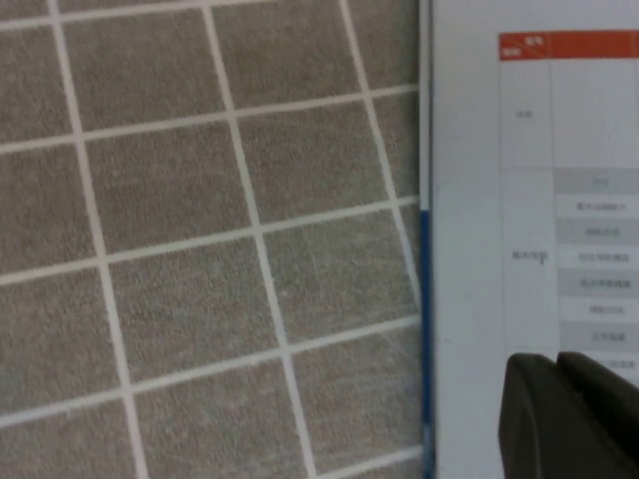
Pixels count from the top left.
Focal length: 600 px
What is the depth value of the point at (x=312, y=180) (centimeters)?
About 24.1 centimeters.
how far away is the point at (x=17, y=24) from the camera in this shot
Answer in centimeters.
About 23.2 centimeters.
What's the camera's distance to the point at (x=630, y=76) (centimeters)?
About 26.5 centimeters.
